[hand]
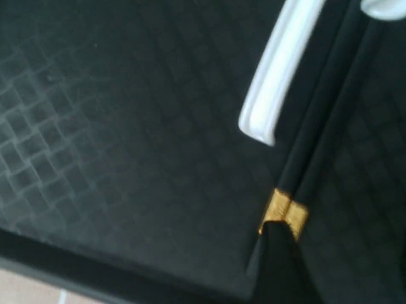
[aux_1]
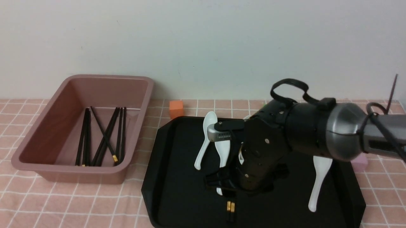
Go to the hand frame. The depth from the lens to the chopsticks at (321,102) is 16.1 cm.
